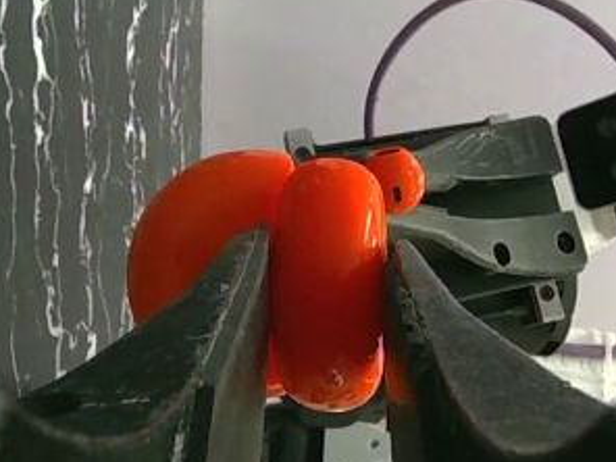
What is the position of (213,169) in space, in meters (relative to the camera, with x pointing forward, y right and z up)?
(0.159, -0.018, 0.012)

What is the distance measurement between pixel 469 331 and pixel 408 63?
0.711 meters

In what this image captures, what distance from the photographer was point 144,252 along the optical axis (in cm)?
15.9

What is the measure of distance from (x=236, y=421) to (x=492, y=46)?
723 mm

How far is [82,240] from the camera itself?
0.449 metres

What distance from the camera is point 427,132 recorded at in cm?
30.3

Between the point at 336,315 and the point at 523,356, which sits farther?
the point at 336,315

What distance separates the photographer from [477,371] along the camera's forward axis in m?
0.084

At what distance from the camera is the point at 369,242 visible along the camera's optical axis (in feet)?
0.464

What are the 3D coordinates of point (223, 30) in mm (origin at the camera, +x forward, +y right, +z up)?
(780, -82, 195)

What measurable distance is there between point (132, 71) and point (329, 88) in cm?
31.1

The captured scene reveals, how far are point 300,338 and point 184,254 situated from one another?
2.9 cm

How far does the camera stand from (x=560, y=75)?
0.774 metres

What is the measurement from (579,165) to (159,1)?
360mm

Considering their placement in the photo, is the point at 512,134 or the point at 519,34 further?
the point at 519,34

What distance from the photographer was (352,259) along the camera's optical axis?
13.9cm

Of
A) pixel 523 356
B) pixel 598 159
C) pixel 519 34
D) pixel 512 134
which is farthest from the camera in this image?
pixel 519 34

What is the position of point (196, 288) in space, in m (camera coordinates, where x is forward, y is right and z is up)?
(0.111, -0.015, -0.007)

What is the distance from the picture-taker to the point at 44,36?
1.195ft

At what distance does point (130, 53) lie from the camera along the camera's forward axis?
0.507 metres

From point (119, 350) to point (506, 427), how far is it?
45 mm

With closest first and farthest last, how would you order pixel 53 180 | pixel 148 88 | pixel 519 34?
pixel 53 180
pixel 148 88
pixel 519 34

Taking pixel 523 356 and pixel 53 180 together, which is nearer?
pixel 523 356
